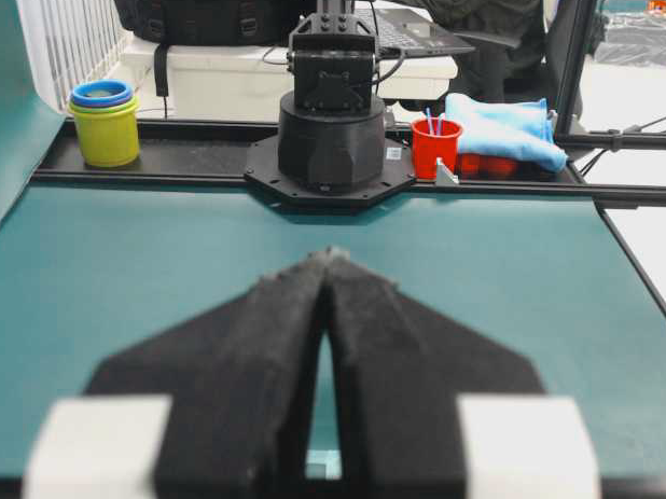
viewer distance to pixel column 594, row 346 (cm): 58
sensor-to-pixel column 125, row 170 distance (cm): 80
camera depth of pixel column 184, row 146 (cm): 88
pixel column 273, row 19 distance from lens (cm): 128
